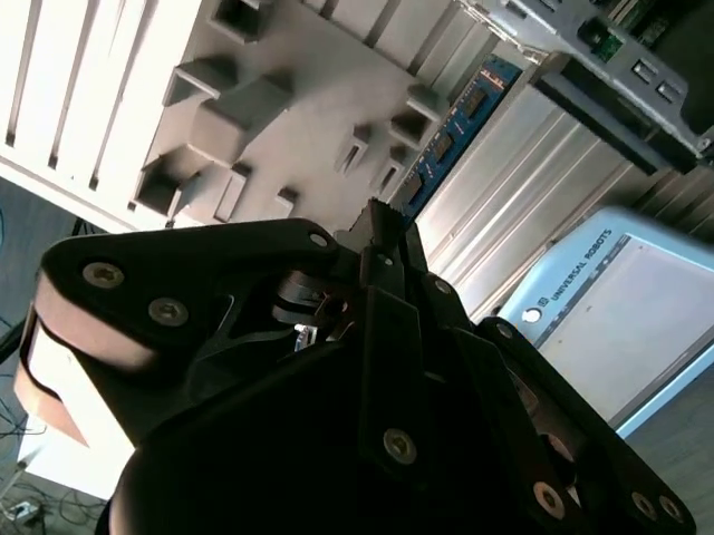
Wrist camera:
- distance from camera to point x=464, y=342: 10.1 cm
- est. distance point x=464, y=342 to point x=344, y=33: 30.7 cm
- point x=51, y=169 z-depth: 42.0 cm
- range to point x=644, y=32: 31.4 cm
- point x=644, y=32 distance from point x=700, y=151: 15.9 cm
